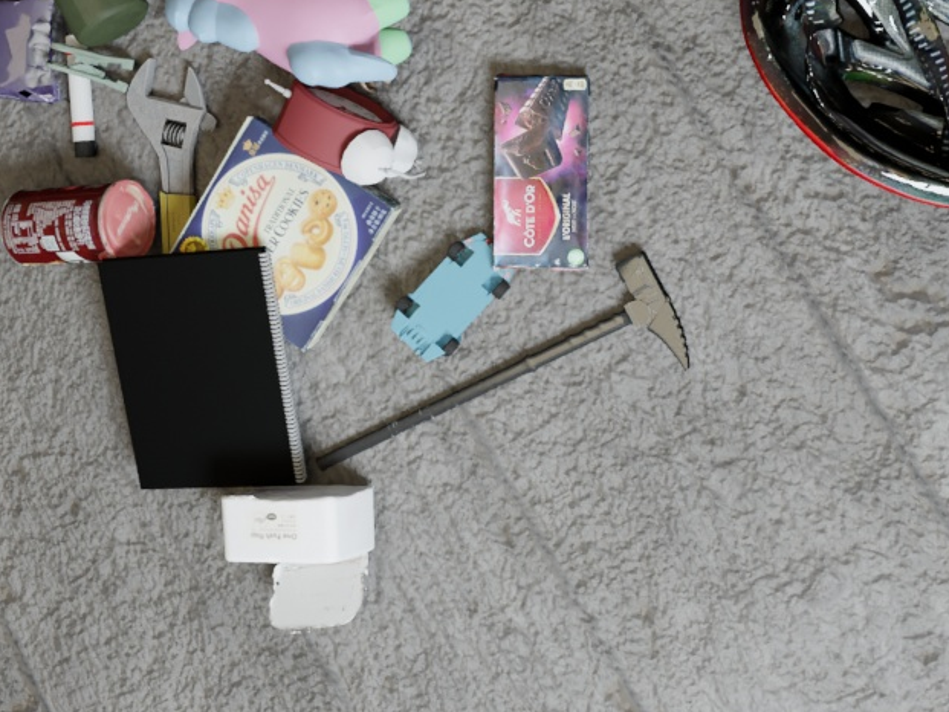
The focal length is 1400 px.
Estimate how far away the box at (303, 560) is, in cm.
114.6
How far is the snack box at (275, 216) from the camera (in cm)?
116.2
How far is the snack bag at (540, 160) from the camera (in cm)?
109.4
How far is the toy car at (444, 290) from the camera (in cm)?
112.6
